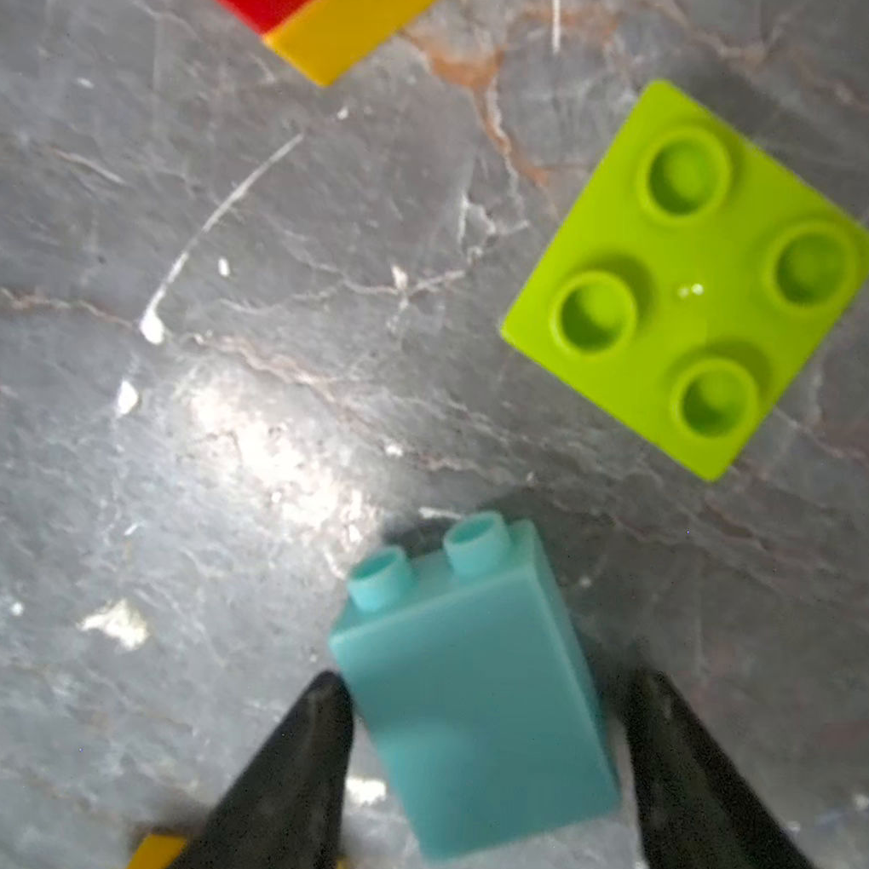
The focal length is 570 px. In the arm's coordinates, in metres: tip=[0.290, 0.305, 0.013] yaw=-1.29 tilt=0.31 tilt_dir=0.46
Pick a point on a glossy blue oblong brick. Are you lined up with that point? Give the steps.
Glossy blue oblong brick: at (451, 638)
Spot straight below the gripper: (500, 698)
Error right in the image ~ -0.006 m
Error up in the image ~ 0.018 m
Image right, in the arm's axes = (cos(yaw), sin(yaw)) = (cos(-1.29), sin(-1.29)) = (0.277, -0.961)
Image up, in the arm's axes = (-sin(yaw), cos(yaw)) = (0.961, 0.277)
Move = error right * image right + error up * image up = -0.006 * (0.277, -0.961) + 0.018 * (0.961, 0.277) = (0.016, 0.011) m
New position = tip + move = (0.290, 0.305) + (0.016, 0.011) = (0.306, 0.316) m
Distance to move = sqrt(0.016**2 + 0.011**2) = 0.019 m
Lined up (within 0.02 m)? 0.019 < 0.02, so yes
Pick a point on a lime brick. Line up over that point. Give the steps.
Lime brick: at (700, 273)
Spot straight below the gripper: (500, 698)
Error right in the image ~ 0.023 m
Error up in the image ~ 0.065 m
Image right, in the arm's axes = (cos(yaw), sin(yaw)) = (cos(-1.29), sin(-1.29)) = (0.277, -0.961)
Image up, in the arm's axes = (-sin(yaw), cos(yaw)) = (0.961, 0.277)
Move = error right * image right + error up * image up = 0.023 * (0.277, -0.961) + 0.065 * (0.961, 0.277) = (0.069, -0.004) m
New position = tip + move = (0.290, 0.305) + (0.069, -0.004) = (0.359, 0.301) m
Distance to move = sqrt(0.069**2 + (-0.004)**2) = 0.069 m
Lined up before moving (within 0.02 m)? 0.069 >= 0.02, so no
